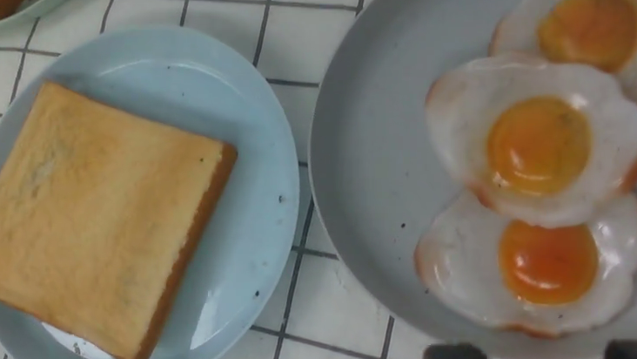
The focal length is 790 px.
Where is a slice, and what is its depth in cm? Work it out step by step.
Position in the image: (82, 236)
Edges: (43, 320), (136, 117)
Apparent size = √((136 − 43)² + (320 − 117)²) = 223 px
Actual size ≈ 11.2 cm
Depth = focal length × actual size ÷ apparent size = 790 × 11.2 ÷ 223 = 39.7 cm
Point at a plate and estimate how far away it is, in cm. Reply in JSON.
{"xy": [384, 188], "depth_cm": 36.4}
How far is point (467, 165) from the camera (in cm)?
33.8
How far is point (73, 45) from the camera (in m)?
0.461
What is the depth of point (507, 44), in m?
0.353
